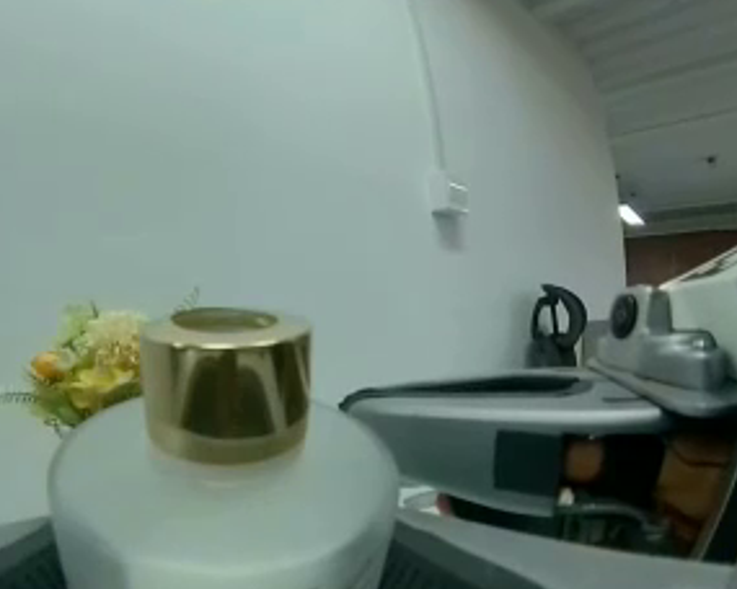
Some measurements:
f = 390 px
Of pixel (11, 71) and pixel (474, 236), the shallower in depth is pixel (11, 71).
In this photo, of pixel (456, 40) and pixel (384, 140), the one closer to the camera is pixel (384, 140).
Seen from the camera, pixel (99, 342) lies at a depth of 9.2in.
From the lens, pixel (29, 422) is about 13.2in away.
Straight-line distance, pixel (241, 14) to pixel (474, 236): 28.1in.
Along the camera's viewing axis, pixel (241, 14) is 23.4in out.
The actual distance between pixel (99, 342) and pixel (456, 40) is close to 49.2in.
